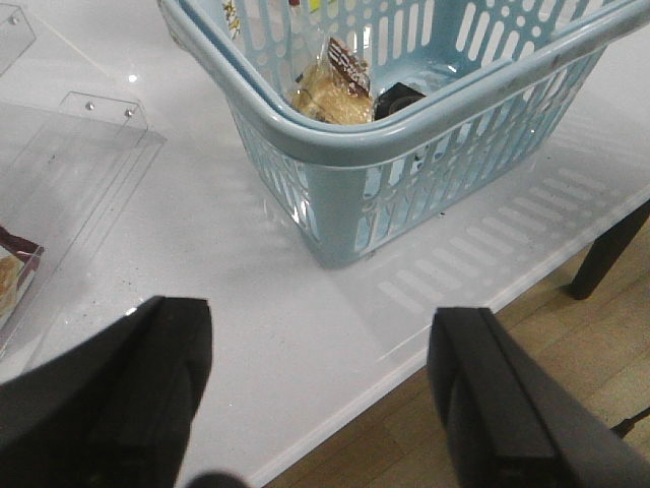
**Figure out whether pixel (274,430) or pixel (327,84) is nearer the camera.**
pixel (274,430)

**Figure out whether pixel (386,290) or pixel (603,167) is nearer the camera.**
pixel (386,290)

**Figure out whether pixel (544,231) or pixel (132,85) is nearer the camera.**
pixel (544,231)

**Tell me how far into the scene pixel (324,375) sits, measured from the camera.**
Somewhere near 37.4 cm.

